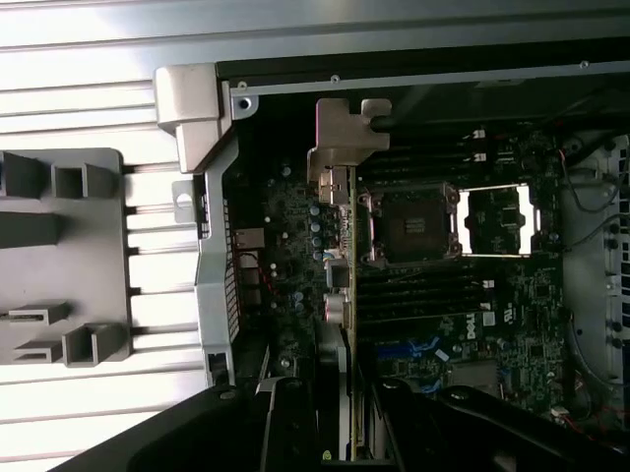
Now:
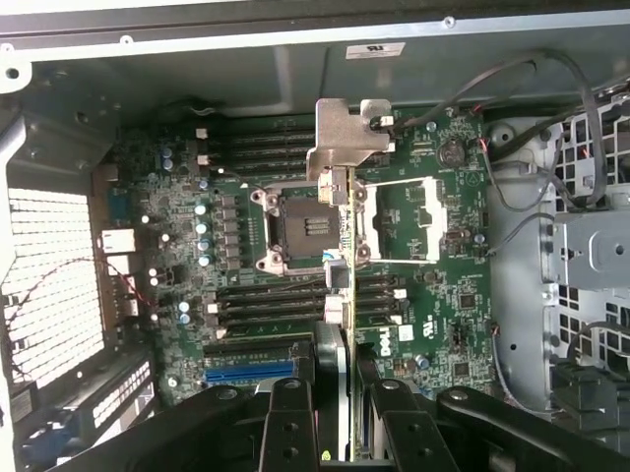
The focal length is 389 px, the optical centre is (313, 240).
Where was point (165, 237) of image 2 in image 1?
[285, 235]
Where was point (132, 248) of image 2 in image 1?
[262, 244]
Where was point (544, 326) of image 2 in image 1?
[607, 314]
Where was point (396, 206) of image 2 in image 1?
[482, 208]
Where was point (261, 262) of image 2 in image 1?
[365, 256]
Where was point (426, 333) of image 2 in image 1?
[506, 319]
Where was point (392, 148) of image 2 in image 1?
[483, 158]
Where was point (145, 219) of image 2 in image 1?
[267, 219]
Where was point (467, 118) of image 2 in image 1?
[543, 131]
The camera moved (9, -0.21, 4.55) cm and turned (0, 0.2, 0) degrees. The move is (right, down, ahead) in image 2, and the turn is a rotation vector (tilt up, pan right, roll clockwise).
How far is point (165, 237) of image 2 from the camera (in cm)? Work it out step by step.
Match in image 1: (285, 235)
Lens distortion: small
Without the rotation = (285, 235) rotated by (0, -0.2, 0) degrees = (284, 235)
Shift in x = 284 − 165 = 119 px
Pixels from centre = 284 − 313 = -29 px
Depth = (focal length × move right − pixels from centre × move ahead) / shift = (389 × 9 − (-29) × 4.55) / 119 = (3501 − (-131.95)) / 119 = 3632.95 / 119 = 30.5 cm
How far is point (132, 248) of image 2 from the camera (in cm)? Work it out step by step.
Match in image 1: (262, 244)
Lens distortion: small
Without the rotation = (262, 244) rotated by (0, -0.2, 0) degrees = (261, 244)
Shift in x = 261 − 132 = 129 px
Pixels from centre = 261 − 313 = -52 px
Depth = (focal length × move right − pixels from centre × move ahead) / shift = (389 × 9 − (-52) × 4.55) / 129 = (3501 − (-236.6)) / 129 = 3737.6 / 129 = 29.0 cm
